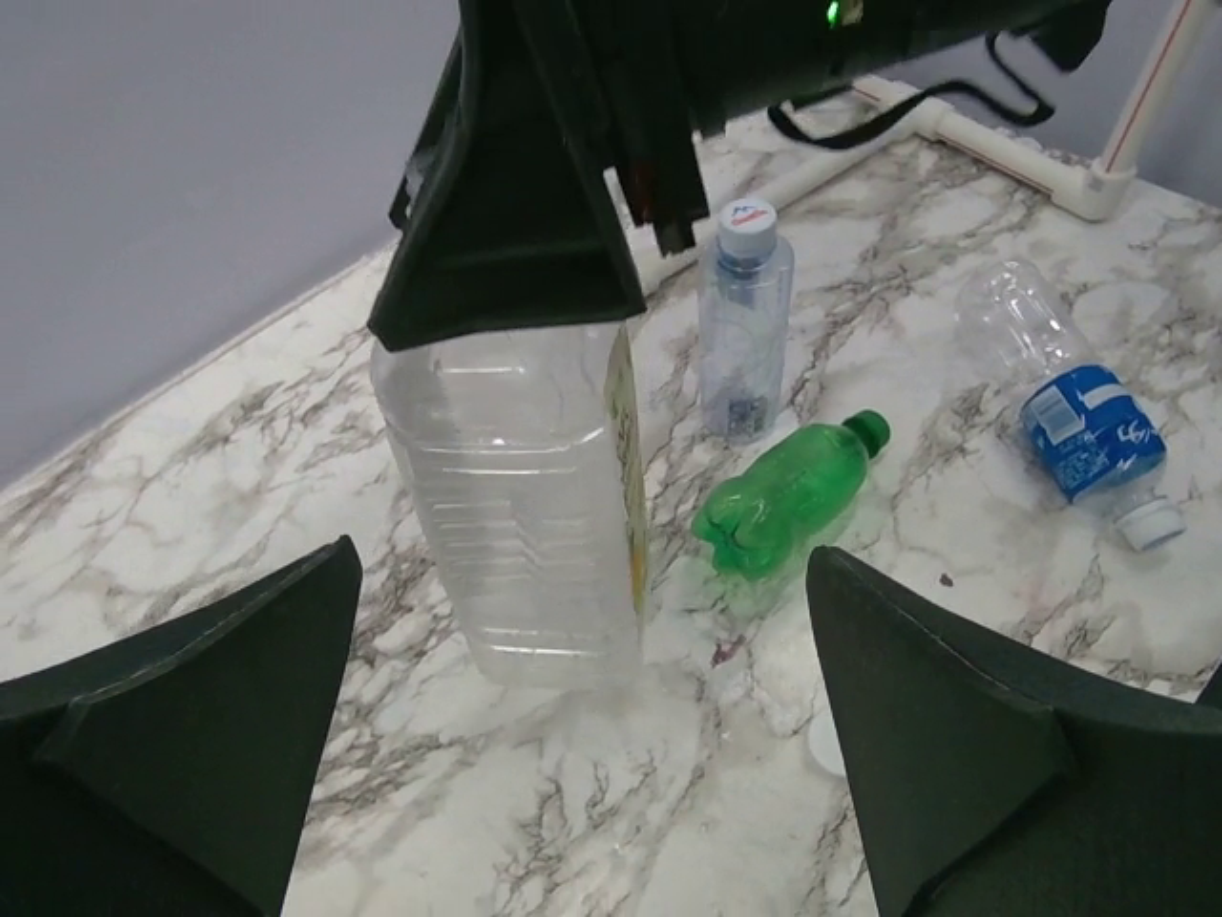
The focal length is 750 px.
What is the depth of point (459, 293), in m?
0.206
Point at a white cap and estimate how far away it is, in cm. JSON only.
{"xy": [1152, 524], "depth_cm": 45.0}
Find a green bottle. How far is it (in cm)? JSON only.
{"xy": [760, 514], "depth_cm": 44.3}
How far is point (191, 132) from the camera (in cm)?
56.2
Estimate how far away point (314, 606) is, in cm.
12.5
